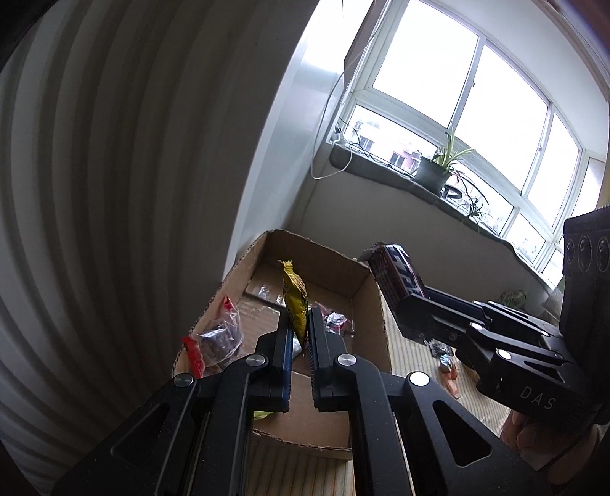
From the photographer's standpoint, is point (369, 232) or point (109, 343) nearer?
point (109, 343)

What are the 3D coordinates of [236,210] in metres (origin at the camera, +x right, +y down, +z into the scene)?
(-0.047, -0.032, 0.167)

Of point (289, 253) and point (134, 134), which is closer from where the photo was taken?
point (134, 134)

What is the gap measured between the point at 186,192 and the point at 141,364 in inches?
14.24

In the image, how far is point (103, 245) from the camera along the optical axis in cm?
17.8

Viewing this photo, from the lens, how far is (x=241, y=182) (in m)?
0.16

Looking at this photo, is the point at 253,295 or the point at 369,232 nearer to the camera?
the point at 253,295

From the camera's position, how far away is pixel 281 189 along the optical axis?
1.255 ft

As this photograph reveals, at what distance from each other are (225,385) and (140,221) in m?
0.20

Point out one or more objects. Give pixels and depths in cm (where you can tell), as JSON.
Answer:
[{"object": "clear red-edged pack", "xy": [219, 335]}, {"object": "open cardboard box", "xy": [366, 293], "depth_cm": 31.5}, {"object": "potted plant", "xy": [435, 171], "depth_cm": 74.9}, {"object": "small yellow snack packet", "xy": [294, 301], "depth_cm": 11.0}]

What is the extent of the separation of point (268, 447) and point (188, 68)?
30.3 cm

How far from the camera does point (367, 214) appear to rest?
797 millimetres

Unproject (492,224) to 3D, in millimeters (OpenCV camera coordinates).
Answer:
(1554, -241, 1427)

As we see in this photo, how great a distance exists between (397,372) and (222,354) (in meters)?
0.23

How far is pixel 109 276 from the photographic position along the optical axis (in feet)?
0.66

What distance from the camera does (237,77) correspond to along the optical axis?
0.12 meters

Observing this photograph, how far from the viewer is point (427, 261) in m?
0.83

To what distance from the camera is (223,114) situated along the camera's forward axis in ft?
0.44
